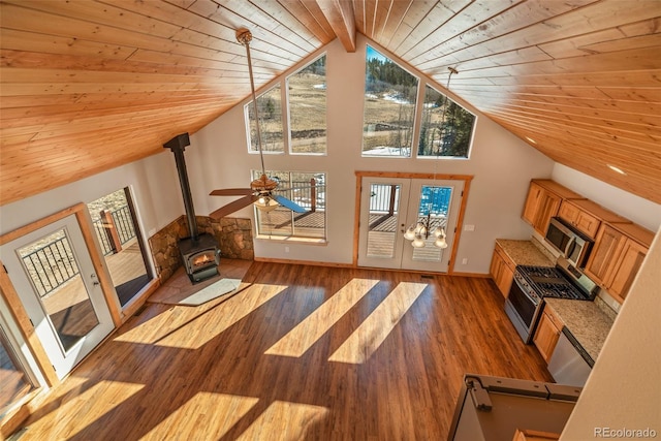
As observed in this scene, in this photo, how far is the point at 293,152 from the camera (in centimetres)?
573

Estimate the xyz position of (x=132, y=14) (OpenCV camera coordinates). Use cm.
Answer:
(-100, -104, 153)

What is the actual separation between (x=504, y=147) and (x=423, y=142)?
4.29 feet

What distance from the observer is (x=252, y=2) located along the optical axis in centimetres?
204

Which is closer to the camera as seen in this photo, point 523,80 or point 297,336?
point 523,80

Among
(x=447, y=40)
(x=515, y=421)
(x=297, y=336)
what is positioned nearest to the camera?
(x=515, y=421)

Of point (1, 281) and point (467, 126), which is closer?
point (1, 281)

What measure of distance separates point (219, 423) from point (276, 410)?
633 millimetres

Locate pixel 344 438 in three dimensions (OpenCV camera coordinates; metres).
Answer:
(0.15, 2.36, 3.28)

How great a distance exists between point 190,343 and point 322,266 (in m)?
2.85

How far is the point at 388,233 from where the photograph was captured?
6.32m

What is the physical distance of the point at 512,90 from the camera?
257cm

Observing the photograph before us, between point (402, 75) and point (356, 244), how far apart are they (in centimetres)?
317

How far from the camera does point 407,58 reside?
169 inches

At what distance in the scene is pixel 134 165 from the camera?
197 inches

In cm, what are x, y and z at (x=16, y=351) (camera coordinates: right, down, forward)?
(-356, 149, 343)

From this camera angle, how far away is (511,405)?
2.04 meters

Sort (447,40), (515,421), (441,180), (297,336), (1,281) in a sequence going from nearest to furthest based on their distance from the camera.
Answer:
(515,421)
(447,40)
(1,281)
(297,336)
(441,180)

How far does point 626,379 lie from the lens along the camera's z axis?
691 mm

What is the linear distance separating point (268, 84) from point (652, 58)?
508 centimetres

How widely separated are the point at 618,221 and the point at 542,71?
2.93m

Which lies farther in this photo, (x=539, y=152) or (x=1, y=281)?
(x=539, y=152)

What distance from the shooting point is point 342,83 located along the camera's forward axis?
16.7 ft
